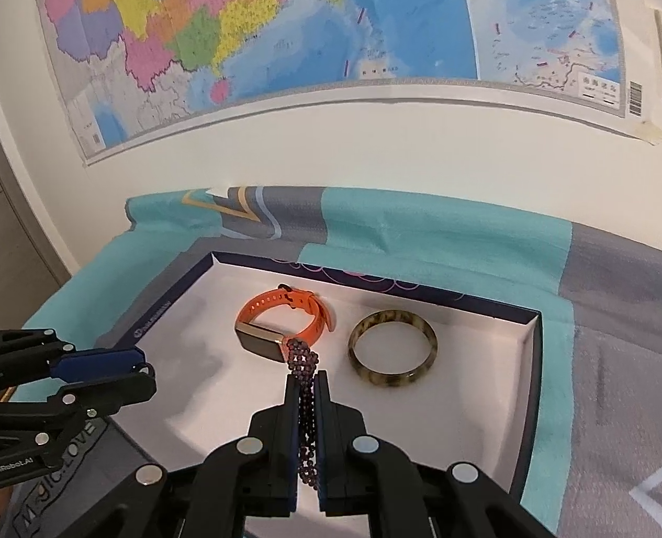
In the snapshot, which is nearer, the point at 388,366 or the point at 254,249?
the point at 388,366

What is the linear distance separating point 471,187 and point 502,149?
50 mm

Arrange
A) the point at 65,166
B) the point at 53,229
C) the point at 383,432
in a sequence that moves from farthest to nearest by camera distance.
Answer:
the point at 53,229
the point at 65,166
the point at 383,432

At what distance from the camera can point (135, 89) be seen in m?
0.372

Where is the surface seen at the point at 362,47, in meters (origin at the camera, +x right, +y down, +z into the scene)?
(0.033, -0.200, 0.239)

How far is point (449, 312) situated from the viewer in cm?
21.8

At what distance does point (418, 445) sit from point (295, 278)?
0.554ft

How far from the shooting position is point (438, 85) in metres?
0.233

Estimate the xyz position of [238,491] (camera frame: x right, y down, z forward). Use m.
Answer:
(-0.020, 0.049, 0.057)

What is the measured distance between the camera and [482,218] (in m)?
0.271

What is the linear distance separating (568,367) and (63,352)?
326 mm

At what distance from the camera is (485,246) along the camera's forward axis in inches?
10.94

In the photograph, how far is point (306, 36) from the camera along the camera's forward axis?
0.818 feet

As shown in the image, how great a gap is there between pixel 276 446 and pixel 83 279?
49.8 cm

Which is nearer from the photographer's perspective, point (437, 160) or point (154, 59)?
point (437, 160)

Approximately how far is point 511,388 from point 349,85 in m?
0.283

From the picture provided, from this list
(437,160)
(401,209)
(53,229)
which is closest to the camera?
(437,160)

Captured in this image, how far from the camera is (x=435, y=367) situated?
19.9 centimetres

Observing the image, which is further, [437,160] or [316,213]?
[316,213]

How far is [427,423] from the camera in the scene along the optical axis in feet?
0.554

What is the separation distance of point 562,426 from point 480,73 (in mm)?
265

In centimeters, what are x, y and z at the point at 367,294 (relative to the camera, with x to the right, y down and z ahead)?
(2.8, 2.0, 24.6)

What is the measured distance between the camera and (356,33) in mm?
231
